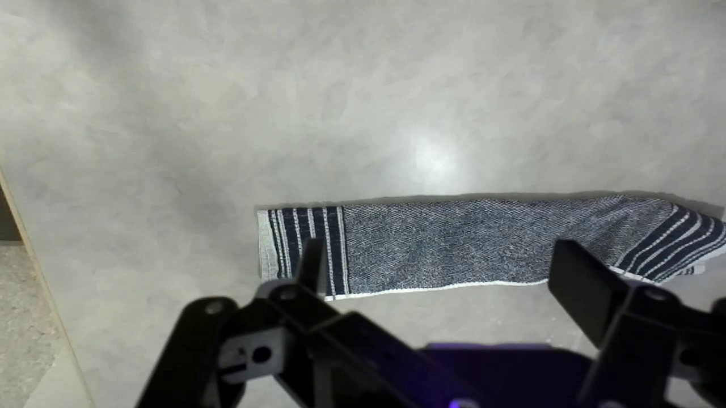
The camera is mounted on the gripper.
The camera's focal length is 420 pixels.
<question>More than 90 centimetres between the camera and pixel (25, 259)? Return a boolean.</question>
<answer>True</answer>
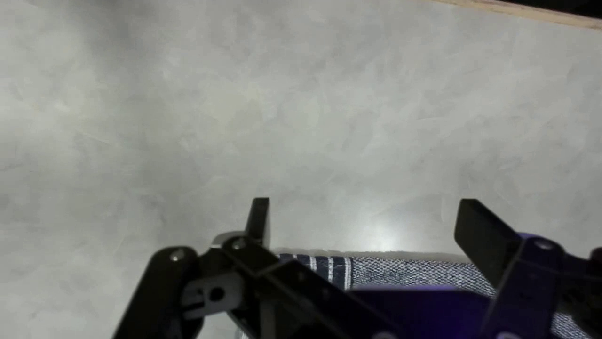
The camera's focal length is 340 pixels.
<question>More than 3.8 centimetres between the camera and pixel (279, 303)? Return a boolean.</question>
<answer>True</answer>
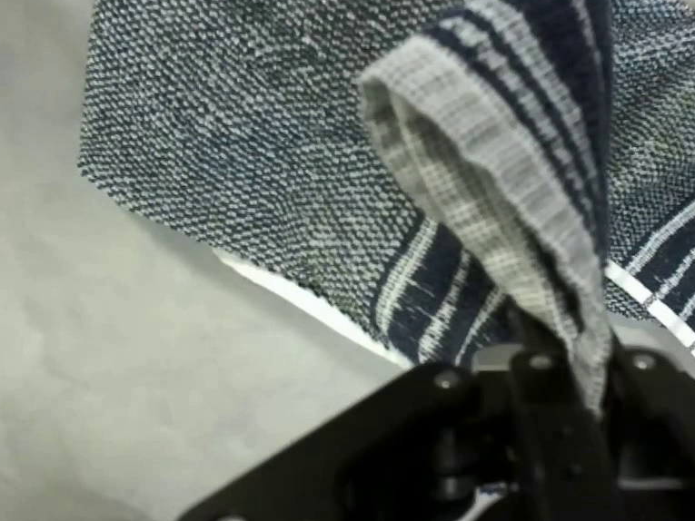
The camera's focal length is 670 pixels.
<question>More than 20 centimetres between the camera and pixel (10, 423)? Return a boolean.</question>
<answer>True</answer>
